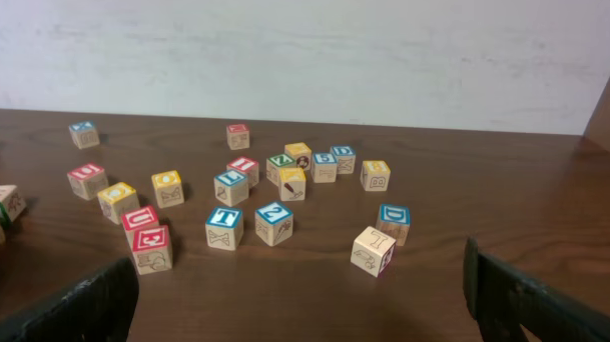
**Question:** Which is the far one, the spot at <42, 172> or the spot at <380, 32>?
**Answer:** the spot at <380, 32>

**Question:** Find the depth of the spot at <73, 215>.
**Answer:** 360mm

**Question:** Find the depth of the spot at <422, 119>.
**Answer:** 633mm

